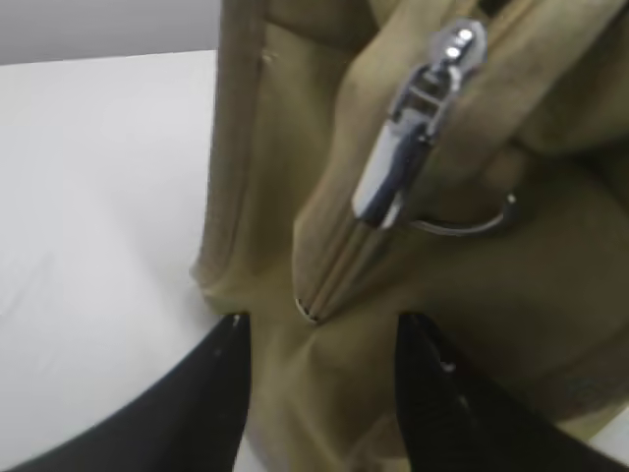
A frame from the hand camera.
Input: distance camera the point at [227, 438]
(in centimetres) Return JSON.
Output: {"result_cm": 10}
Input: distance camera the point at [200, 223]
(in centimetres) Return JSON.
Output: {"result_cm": 25}
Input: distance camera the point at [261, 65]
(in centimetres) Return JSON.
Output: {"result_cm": 12}
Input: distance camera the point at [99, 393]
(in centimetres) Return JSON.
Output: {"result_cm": 18}
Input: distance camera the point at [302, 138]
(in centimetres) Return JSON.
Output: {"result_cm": 13}
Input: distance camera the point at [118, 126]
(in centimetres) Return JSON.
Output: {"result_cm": 30}
